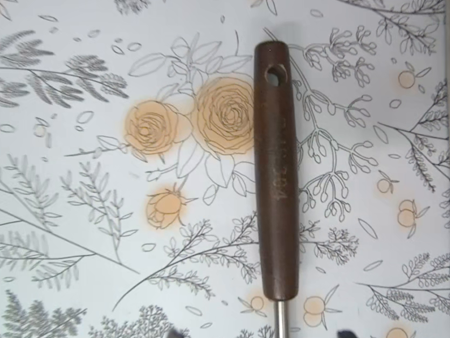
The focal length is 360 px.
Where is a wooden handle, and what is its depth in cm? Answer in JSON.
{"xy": [274, 94], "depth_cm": 17.6}
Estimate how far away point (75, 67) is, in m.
0.188
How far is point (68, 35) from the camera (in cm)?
18.9
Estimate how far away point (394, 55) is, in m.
0.198
